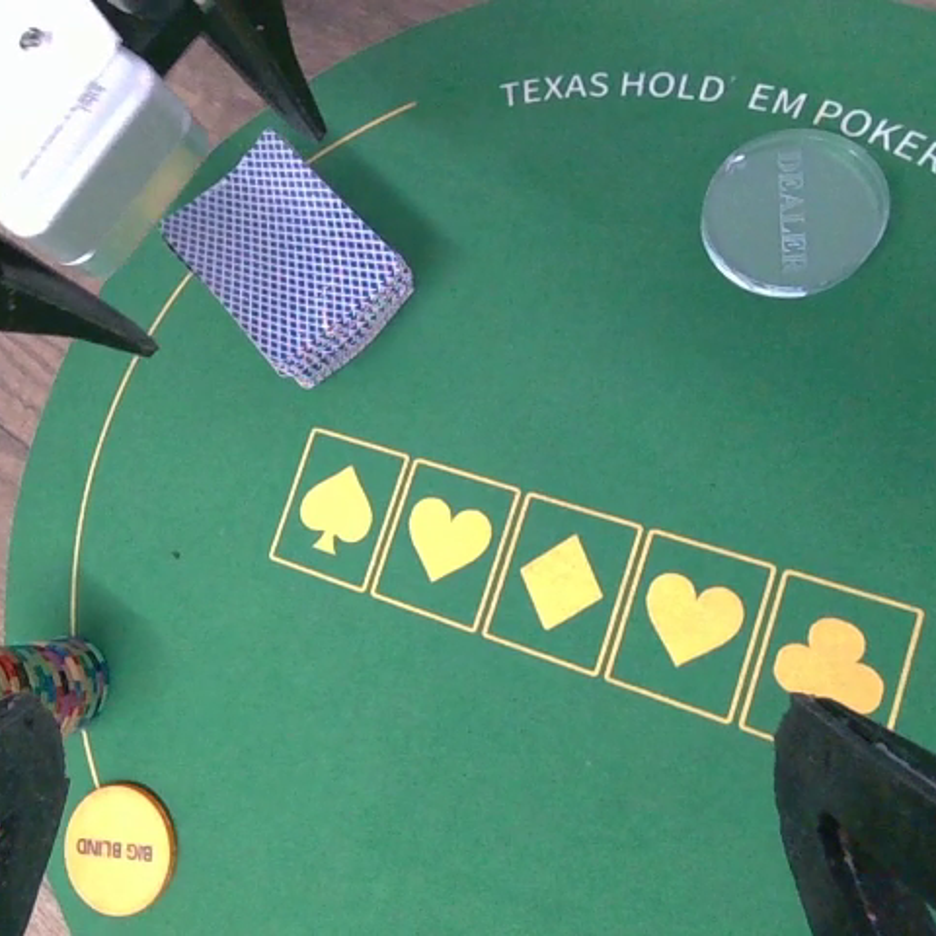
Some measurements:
### What vertical correction in the tool frame aligns the tool tip with the blue-and-white diamond-backed card? Answer in cm. Return JSON. Use signs: + is up.
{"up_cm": 1.4}

### The blue-and-white diamond-backed card sideways from the fingers: how far? Answer in cm. Return JSON. Use signs: + is right.
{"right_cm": -4.4}

### Along the approach direction, how far must the gripper still advance to reach the blue-and-white diamond-backed card? Answer in cm. Return JSON.
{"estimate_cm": 22.0}

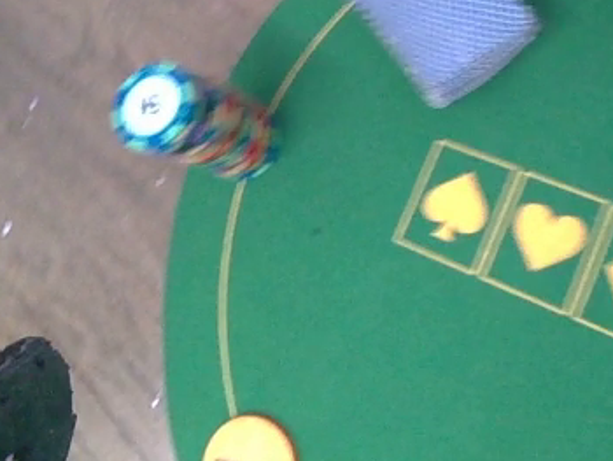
### The blue-and-white diamond-backed card at [440, 7] sideways from the fingers: how far? Answer in cm. Return JSON. Use signs: + is right.
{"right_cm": 2.4}

### Along the approach direction, how far must the gripper still advance to reach the blue-and-white diamond-backed card at [440, 7]? Answer in cm. Return JSON.
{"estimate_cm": 25.5}

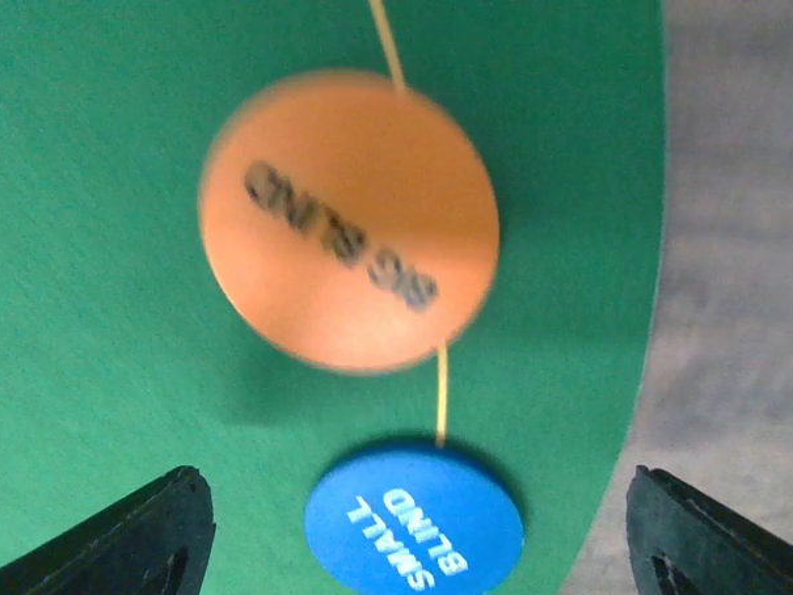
### The orange disc at [349, 215] sideways from the fingers: how far? Answer in cm. Return JSON. Use signs: + is right.
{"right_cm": -1.2}

### Along the approach direction, how far must the gripper still advance to reach the blue disc at [412, 524]? Answer in cm. Return JSON.
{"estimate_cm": 0.9}

